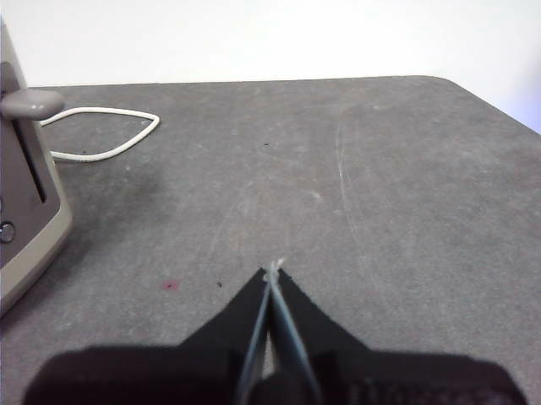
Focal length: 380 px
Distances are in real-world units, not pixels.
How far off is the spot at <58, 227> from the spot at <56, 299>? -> 5.4 cm
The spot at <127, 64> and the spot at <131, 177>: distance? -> 37.0 cm
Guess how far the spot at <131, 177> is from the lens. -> 42.1 cm
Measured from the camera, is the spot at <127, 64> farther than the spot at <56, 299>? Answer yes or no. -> yes
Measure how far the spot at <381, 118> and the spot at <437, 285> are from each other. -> 34.1 cm
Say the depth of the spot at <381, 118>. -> 57.1 cm
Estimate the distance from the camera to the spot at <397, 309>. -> 27.0 cm
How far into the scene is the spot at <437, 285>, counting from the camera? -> 28.9 cm
